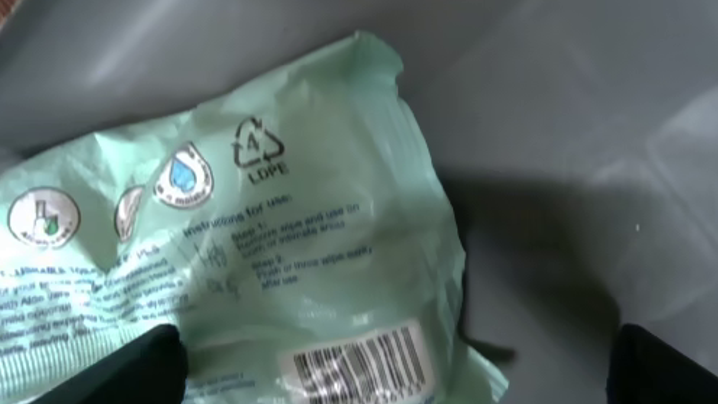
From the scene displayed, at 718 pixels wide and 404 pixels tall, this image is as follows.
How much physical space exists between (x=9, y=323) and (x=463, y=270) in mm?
97

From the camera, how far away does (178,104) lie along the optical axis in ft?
0.360

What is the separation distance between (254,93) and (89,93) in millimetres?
47

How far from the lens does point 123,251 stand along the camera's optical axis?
3.89 inches

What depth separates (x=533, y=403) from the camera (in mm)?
104

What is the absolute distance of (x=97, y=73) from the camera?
110mm

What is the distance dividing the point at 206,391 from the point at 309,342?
0.023 metres

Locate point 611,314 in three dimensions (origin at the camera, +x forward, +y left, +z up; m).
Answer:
(0.097, -0.053, -0.024)

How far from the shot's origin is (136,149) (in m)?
0.103

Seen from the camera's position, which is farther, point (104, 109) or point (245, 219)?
point (104, 109)

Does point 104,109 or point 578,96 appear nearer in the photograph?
point 578,96

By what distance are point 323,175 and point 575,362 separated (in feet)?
0.219

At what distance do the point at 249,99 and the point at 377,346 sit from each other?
0.177 feet

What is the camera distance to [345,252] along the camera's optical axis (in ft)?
0.293

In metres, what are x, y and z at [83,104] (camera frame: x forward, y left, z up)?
(0.113, 0.066, 0.023)

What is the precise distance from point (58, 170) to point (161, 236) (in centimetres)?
3.0

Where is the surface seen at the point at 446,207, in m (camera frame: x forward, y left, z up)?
(0.094, -0.018, -0.001)

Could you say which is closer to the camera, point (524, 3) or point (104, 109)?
point (524, 3)

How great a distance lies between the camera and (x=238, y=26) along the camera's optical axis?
0.103m

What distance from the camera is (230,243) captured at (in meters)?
0.092

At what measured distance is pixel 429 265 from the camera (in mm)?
90
